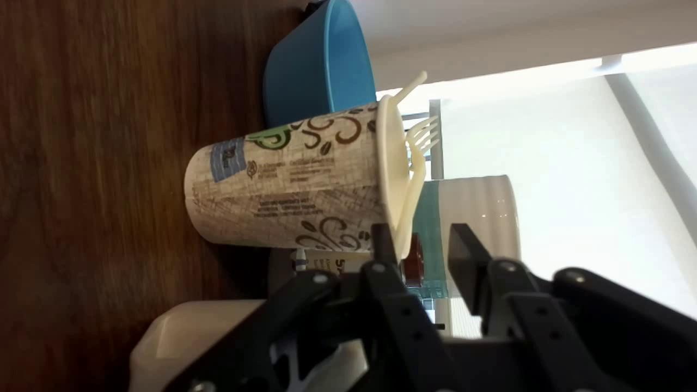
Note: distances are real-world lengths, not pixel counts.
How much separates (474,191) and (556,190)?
97.4 centimetres

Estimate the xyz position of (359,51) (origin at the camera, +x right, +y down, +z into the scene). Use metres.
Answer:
(0.008, -0.150, 0.406)

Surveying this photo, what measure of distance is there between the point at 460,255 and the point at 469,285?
14mm

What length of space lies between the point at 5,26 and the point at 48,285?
0.306 ft

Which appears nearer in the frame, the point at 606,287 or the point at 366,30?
the point at 606,287

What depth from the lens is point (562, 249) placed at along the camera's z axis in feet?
3.758

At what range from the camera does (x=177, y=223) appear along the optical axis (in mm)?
217

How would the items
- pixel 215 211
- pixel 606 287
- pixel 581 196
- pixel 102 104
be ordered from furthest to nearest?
pixel 581 196 → pixel 215 211 → pixel 102 104 → pixel 606 287

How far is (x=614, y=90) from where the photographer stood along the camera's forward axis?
1341mm

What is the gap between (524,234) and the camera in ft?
3.960

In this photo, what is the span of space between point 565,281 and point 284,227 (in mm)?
131

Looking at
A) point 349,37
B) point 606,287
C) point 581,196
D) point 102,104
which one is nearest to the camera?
point 606,287

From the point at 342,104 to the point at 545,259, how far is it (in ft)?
3.142

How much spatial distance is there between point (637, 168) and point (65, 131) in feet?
4.557

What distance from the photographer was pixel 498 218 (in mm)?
380

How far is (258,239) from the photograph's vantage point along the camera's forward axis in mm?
219

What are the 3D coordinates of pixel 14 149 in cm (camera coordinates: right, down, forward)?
(-11.8, -1.7, 14.0)

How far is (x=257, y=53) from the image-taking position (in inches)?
12.85

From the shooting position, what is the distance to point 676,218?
1.063m

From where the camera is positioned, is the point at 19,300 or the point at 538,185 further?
the point at 538,185

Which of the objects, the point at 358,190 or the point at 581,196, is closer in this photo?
the point at 358,190

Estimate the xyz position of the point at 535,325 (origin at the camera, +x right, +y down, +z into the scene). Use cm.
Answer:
(4.2, 2.9, 9.2)

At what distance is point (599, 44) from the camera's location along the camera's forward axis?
141.8 centimetres
